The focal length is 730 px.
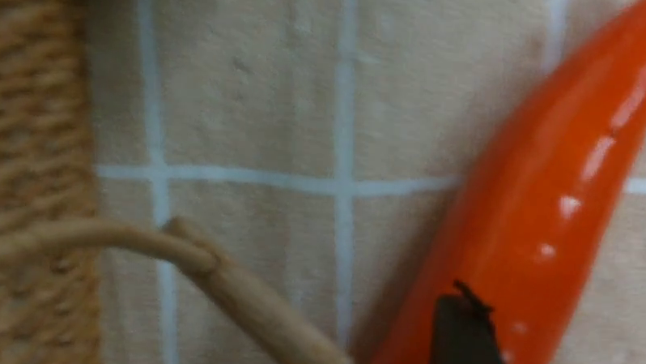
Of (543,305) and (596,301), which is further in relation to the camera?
(596,301)

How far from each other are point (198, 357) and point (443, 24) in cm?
8.6

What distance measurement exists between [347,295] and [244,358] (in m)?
0.027

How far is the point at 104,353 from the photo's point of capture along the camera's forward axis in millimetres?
158

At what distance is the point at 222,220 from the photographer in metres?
0.149

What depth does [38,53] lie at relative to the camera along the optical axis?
11.9 centimetres

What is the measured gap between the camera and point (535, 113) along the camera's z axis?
122mm

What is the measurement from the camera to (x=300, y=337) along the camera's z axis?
10.3cm

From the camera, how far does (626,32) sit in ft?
0.389

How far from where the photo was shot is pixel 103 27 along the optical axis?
140 mm

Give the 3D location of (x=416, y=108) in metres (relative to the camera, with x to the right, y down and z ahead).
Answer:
(0.018, -0.014, 0.139)

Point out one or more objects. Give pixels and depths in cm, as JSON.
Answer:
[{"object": "toggle", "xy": [263, 322], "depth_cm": 10.4}, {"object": "carrot", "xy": [539, 192], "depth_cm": 11.7}]

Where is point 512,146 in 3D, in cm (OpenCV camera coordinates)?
(3.1, -0.6, 12.2)

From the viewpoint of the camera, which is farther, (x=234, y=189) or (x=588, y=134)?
(x=234, y=189)

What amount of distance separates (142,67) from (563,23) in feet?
0.262

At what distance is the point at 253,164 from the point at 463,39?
47 mm

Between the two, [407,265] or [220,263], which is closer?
[220,263]

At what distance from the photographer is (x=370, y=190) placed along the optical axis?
144 mm
